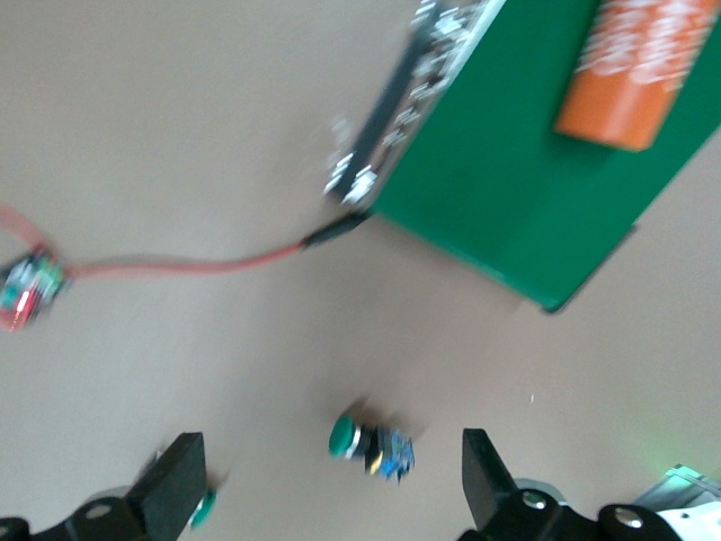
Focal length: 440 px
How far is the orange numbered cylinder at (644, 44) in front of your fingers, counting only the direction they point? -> ~5.8 centimeters.
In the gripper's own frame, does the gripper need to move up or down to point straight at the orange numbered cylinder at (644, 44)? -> Up.
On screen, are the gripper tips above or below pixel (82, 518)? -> Above.
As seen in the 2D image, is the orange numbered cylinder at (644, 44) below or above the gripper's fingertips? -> Above.
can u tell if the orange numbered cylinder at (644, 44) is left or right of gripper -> Right.
